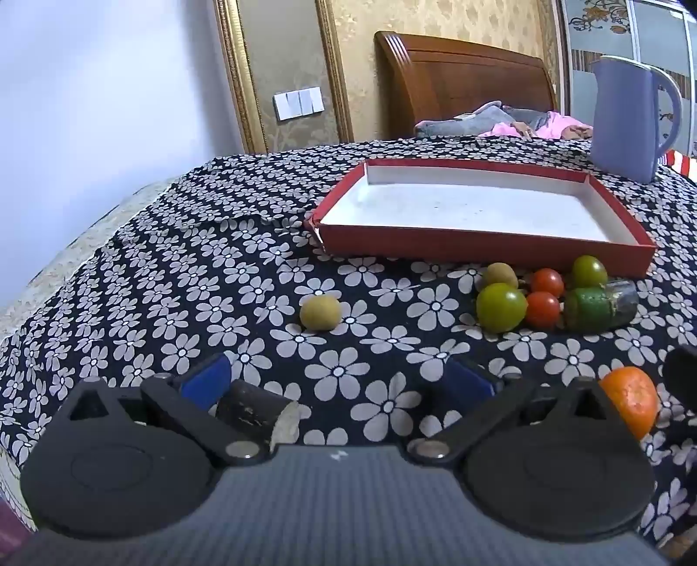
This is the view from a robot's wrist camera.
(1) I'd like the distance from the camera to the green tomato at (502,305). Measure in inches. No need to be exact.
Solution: Roughly 7 inches.
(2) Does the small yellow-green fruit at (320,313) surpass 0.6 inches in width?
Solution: Yes.
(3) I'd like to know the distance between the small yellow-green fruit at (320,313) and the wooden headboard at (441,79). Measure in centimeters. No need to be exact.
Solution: Roughly 143 centimeters.
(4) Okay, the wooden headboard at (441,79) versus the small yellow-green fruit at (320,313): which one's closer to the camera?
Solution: The small yellow-green fruit.
